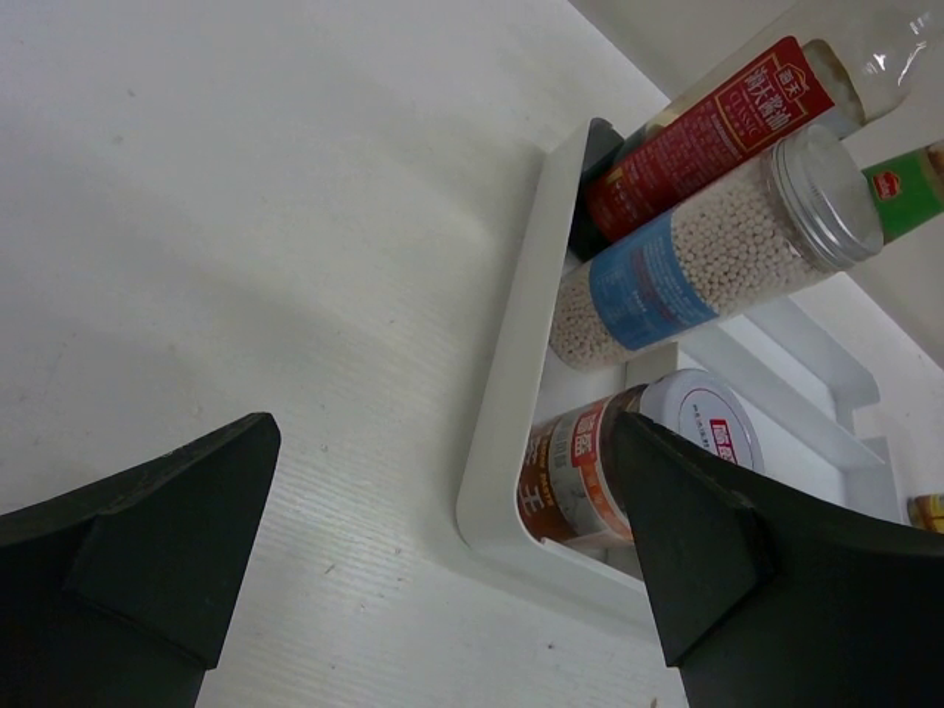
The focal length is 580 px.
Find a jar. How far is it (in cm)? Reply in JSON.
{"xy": [785, 221], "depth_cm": 21.7}
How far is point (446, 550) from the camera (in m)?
0.242
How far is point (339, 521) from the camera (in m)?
0.221
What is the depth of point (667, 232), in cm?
25.7
